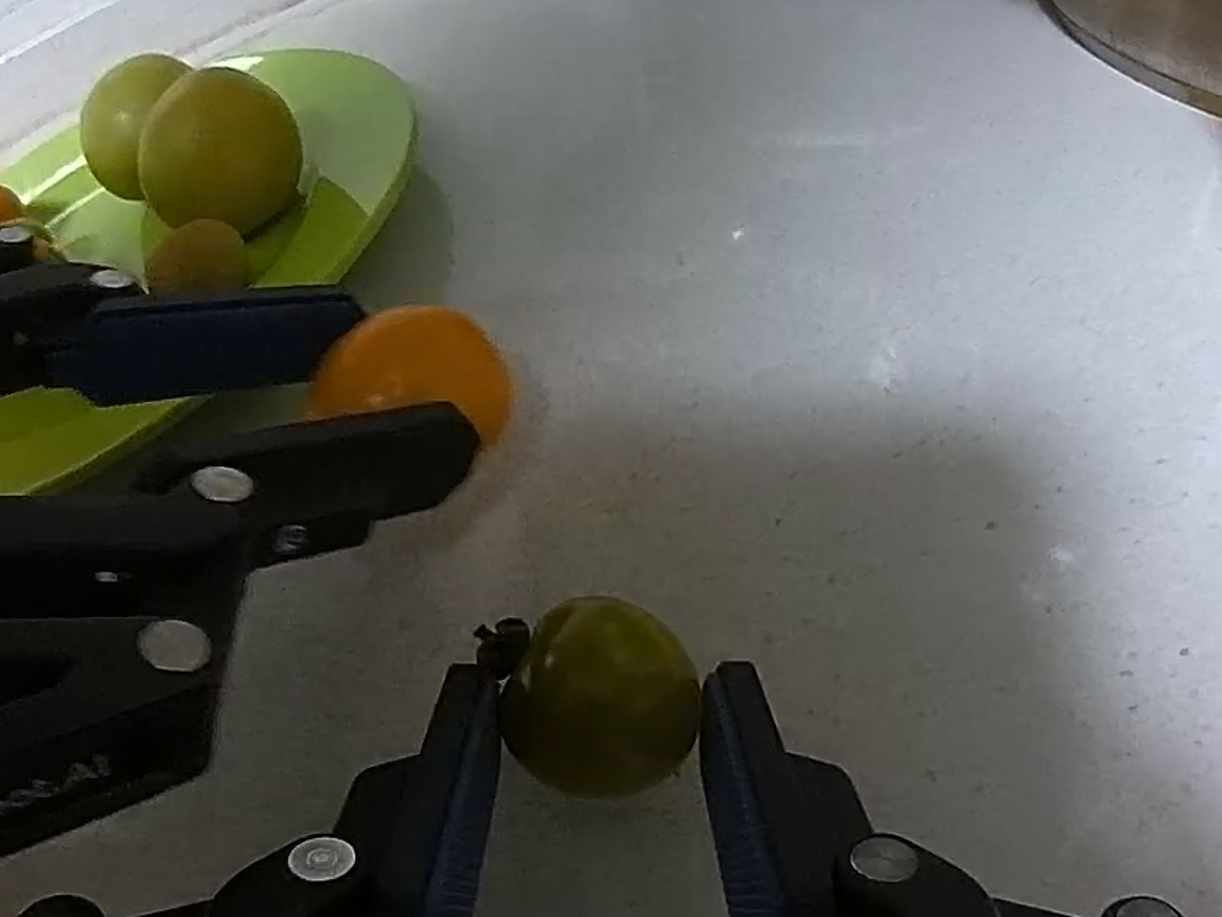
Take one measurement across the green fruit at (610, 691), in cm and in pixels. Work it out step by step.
Actual size ~ 2.7 cm
Endpoints: (563, 790), (649, 614)
Size in the image = sqrt((649 - 563)**2 + (790 - 614)**2) = 196 px
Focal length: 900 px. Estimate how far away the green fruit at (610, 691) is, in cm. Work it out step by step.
Depth = focal length * actual size / size in the image = 900 * 2.7 / 196 = 12.4 cm
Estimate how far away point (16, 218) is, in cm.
25.8
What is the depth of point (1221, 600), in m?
0.14
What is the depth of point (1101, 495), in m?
0.15
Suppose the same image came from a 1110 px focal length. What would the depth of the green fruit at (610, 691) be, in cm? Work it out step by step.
Depth = focal length * actual size / size in the image = 1110 * 2.7 / 196 = 15.3 cm
